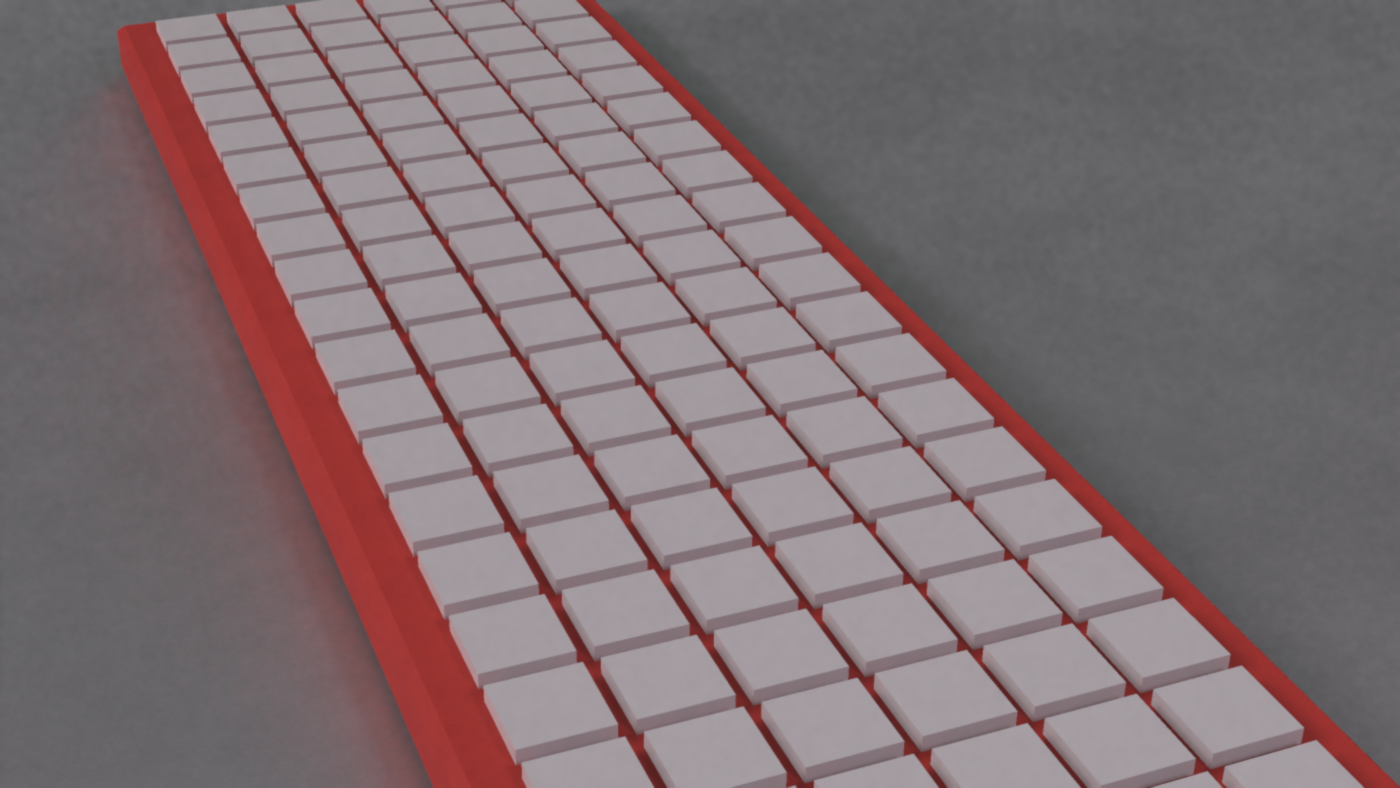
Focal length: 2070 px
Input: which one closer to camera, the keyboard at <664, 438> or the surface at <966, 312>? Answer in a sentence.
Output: Pretty sure it's the keyboard at <664, 438>.
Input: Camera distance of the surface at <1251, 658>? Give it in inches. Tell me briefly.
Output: 12.9 inches, roughly.
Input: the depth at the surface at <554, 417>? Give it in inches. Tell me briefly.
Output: Roughly 15.3 inches.
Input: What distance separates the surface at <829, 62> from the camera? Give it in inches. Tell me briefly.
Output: Roughly 22.9 inches from the viewpoint.
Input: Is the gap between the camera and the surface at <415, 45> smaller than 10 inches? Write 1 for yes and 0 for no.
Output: 0
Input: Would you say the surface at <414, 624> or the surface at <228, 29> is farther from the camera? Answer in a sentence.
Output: My answer is the surface at <228, 29>.
